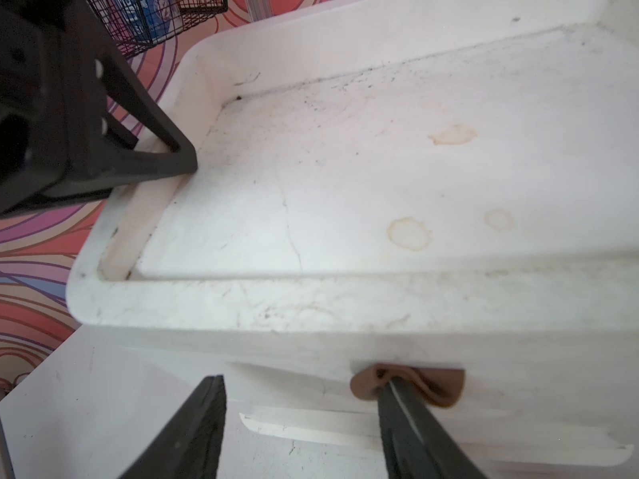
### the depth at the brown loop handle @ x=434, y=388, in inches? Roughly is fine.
3

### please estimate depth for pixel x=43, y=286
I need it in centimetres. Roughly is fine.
41

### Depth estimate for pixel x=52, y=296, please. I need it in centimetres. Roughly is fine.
42

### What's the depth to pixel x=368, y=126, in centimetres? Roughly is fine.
14

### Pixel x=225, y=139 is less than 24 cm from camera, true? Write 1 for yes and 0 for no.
1

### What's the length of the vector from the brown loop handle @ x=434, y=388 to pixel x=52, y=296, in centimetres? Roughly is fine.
58

